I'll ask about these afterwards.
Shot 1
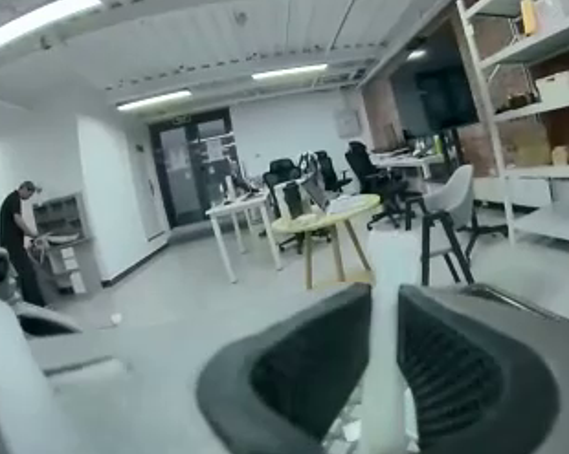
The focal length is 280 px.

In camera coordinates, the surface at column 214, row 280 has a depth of 3.4 m.
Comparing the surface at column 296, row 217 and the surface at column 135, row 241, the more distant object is the surface at column 135, row 241.
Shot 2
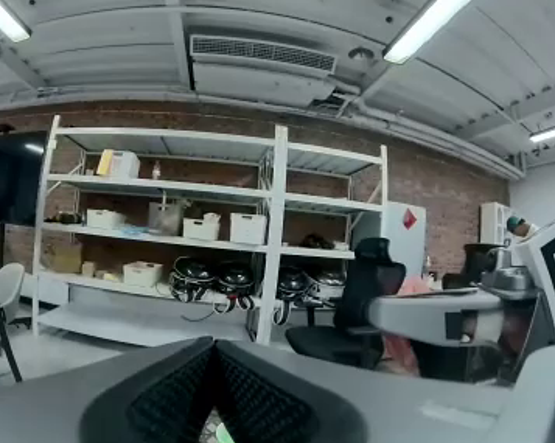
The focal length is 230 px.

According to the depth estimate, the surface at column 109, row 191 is 2.0 m from the camera.
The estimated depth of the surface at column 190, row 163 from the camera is 2.3 m.
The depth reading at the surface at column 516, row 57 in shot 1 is 1.2 m.
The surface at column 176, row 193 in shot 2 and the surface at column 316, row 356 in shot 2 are 1.7 m apart.
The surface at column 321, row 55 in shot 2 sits 1.9 m from the camera.
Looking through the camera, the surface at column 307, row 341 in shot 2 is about 1.5 m away.
